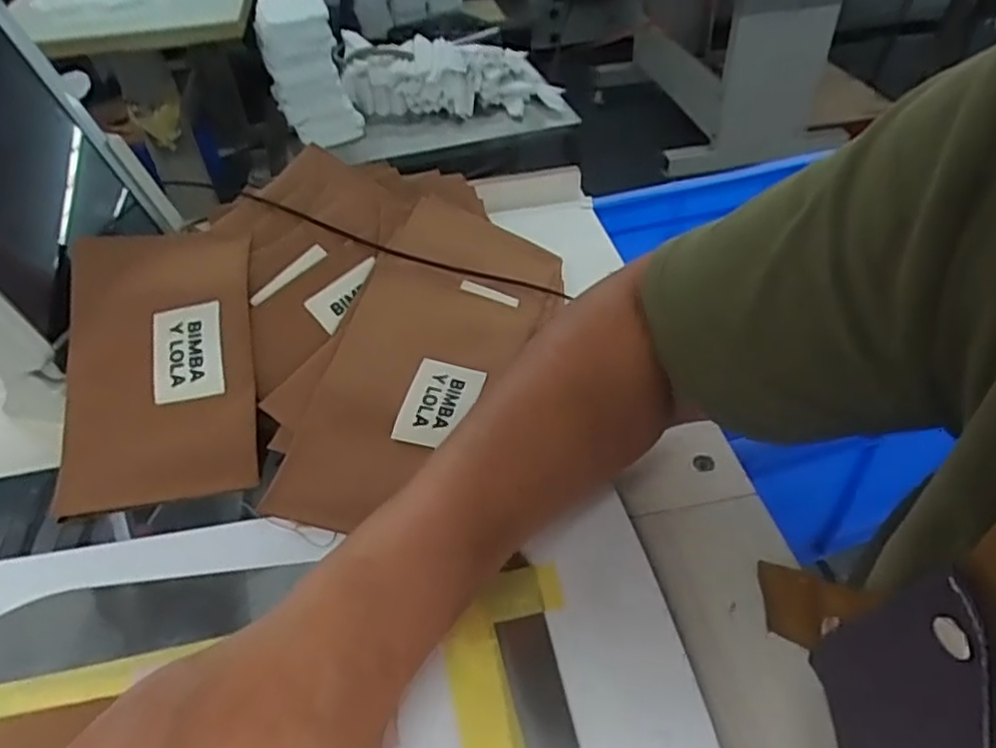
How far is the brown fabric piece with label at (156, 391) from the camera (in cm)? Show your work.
Endpoints: (158, 235), (158, 504)
Physical span ≈ 16.3 cm
Span in pixels = 504 - 235 = 269 px
Focal length ≈ 690 px
Depth = focal length · physical span / span in pixels = 690 · 16.3 / 269 = 41.8 cm
